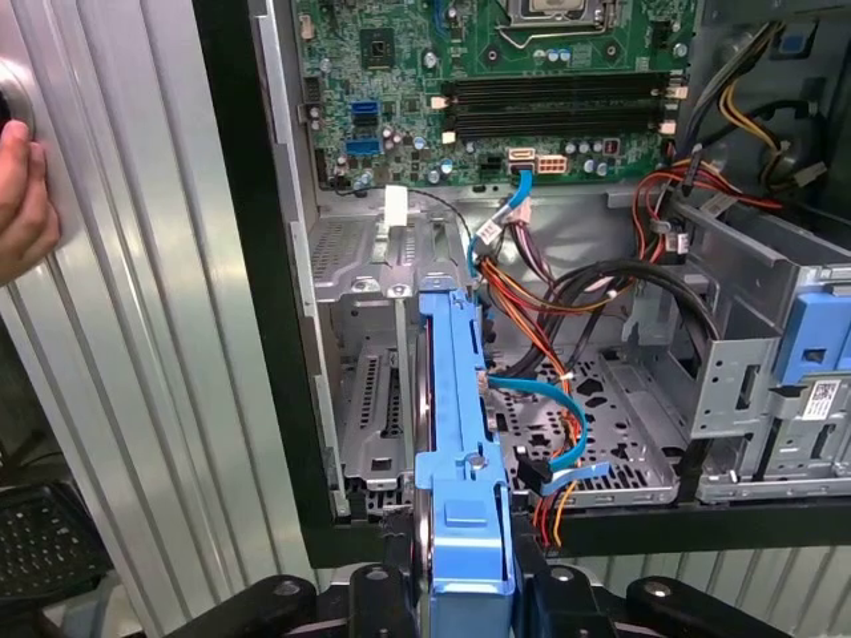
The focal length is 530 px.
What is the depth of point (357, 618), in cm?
9.4
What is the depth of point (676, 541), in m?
0.30
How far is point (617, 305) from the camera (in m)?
0.42
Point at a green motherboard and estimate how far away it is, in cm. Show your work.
Location: (432, 92)
Endpoints: (305, 94), (685, 94)
Size in the image = 685 - 305 = 380 px
Physical size ≈ 23.7 cm
Distance = focal length × physical size / size in the image = 530 × 23.7 / 380 = 33.1 cm
